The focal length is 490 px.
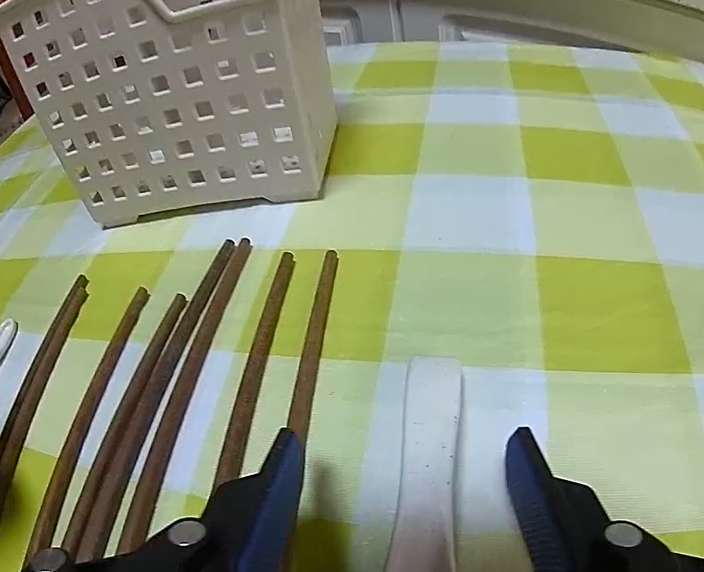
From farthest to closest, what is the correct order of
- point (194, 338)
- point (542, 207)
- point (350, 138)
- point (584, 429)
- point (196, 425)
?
point (350, 138) > point (542, 207) > point (194, 338) > point (196, 425) > point (584, 429)

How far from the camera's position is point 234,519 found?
81 mm

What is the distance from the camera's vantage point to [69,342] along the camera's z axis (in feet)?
0.668

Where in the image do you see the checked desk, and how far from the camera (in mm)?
(676, 291), 166 mm

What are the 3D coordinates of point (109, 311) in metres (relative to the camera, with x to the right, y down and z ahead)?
(-0.117, 0.010, 0.213)

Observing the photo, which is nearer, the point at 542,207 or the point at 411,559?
the point at 411,559

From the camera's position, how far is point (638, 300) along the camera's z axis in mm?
167

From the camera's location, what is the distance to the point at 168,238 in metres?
0.243

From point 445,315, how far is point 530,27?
0.424 m

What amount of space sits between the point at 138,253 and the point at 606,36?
456 millimetres

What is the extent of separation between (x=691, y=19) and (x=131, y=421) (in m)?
0.509

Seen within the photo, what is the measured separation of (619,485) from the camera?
0.397ft

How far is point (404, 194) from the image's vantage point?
0.769 feet

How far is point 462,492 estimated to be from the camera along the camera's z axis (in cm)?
13.1

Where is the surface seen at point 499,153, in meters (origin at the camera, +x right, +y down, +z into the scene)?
(0.078, -0.073, 0.250)

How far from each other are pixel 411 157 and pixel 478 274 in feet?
0.312

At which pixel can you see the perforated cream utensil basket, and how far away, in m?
[180,102], 0.202 m

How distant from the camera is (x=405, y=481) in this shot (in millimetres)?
133

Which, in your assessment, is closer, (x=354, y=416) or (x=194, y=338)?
(x=354, y=416)
